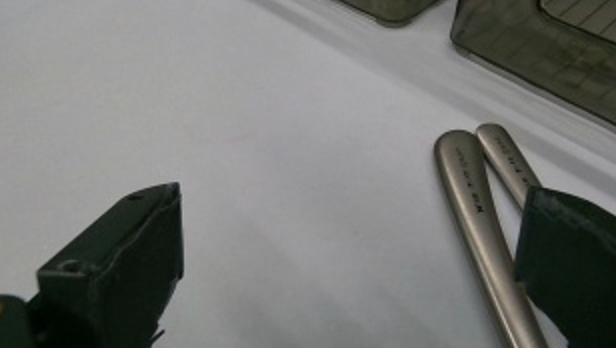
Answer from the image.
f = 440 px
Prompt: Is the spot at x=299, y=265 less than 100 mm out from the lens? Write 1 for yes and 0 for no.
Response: 0

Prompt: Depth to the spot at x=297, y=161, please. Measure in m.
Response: ~0.169 m

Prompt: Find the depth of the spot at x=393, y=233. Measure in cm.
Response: ~14.6 cm

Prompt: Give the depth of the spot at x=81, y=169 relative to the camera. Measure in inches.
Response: ~6.9 in

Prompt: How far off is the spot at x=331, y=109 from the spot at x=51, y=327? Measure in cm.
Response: ~14.1 cm

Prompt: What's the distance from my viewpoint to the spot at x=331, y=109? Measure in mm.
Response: ~185 mm

